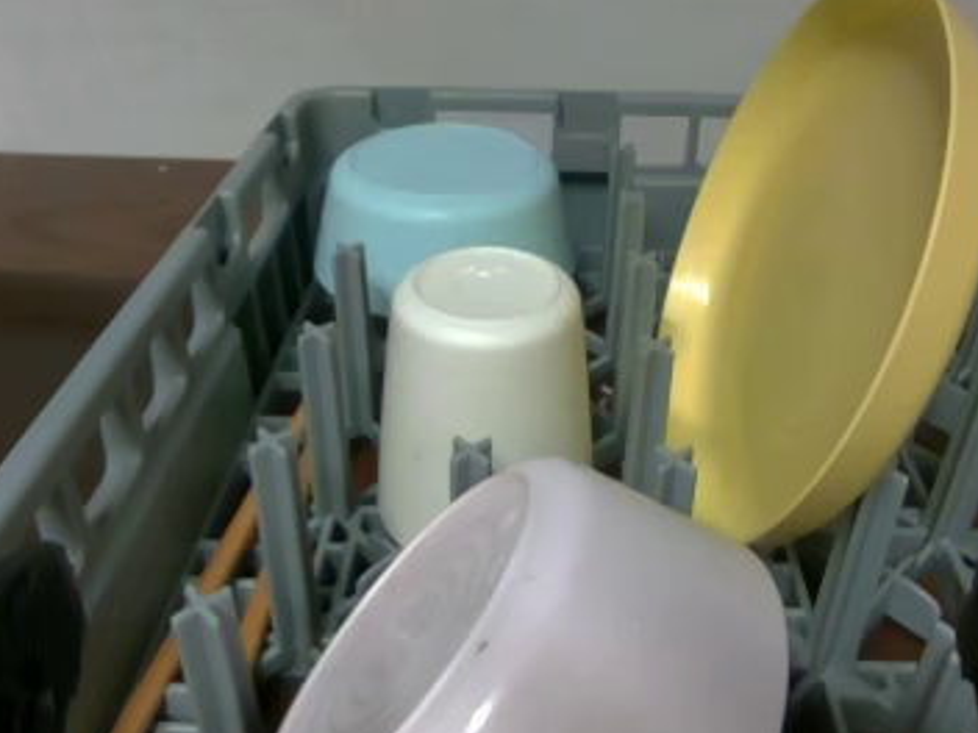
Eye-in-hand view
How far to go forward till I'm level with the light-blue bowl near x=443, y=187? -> About 27.8 centimeters, forward only.
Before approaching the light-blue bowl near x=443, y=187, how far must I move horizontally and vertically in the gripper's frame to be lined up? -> It's 2.7 centimeters to the left and 4.3 centimeters down in the gripper's frame.
